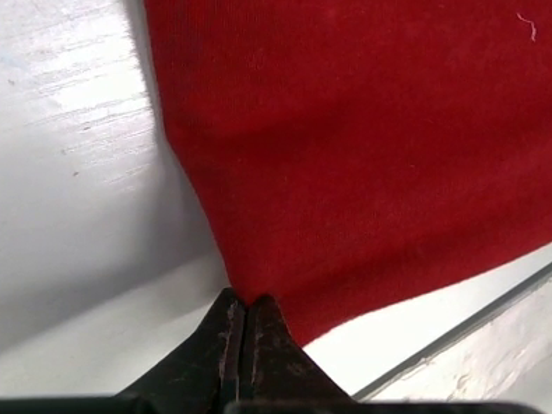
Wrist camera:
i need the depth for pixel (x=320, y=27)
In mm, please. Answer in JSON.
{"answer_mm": 145}
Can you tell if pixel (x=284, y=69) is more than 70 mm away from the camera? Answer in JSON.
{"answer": true}
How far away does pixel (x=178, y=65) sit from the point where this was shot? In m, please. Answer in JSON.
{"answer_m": 0.134}
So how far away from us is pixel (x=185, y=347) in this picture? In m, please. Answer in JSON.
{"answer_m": 0.100}
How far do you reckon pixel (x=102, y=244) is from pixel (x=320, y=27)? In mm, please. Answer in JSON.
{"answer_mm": 81}
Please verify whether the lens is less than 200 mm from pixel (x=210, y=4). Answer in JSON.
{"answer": true}
